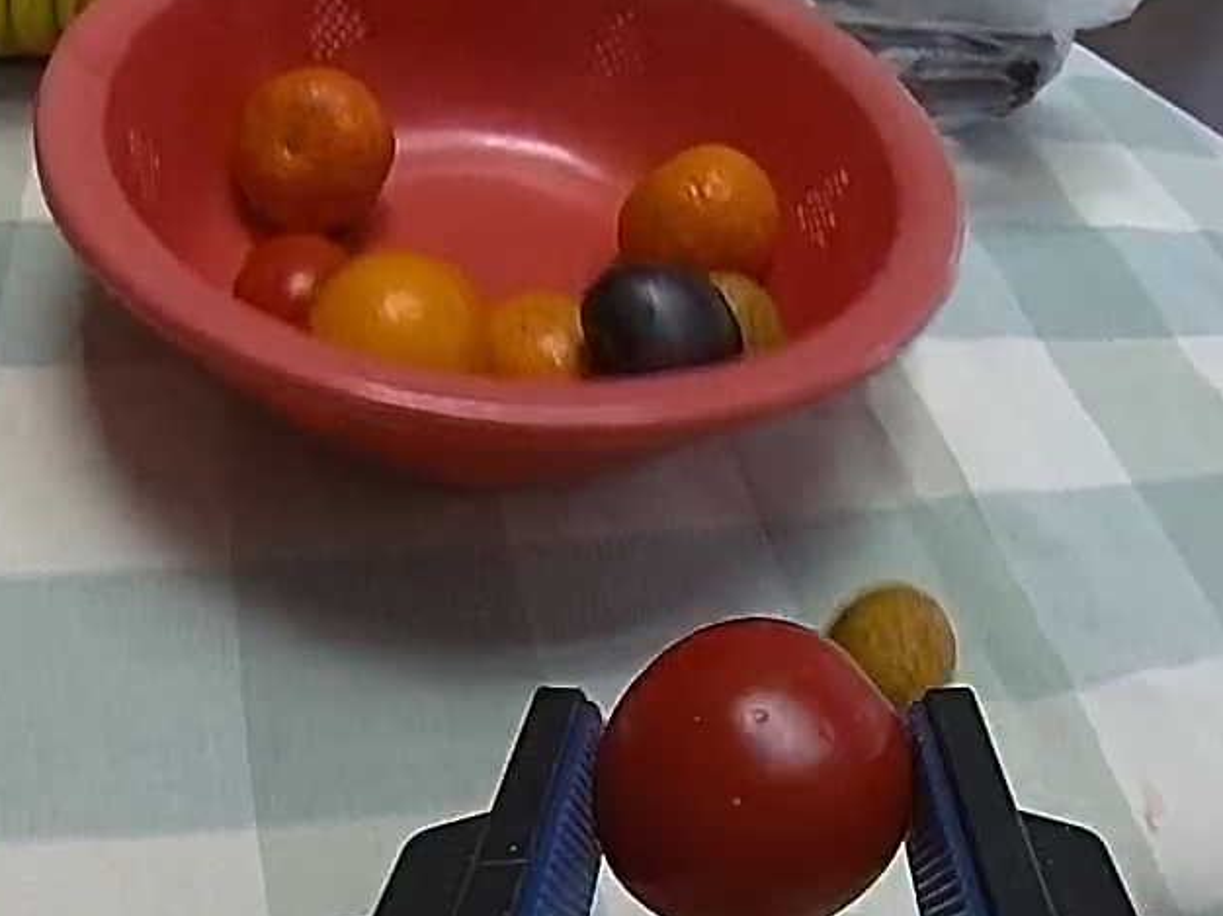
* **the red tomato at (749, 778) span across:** 31 millimetres.
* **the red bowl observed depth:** 317 millimetres.
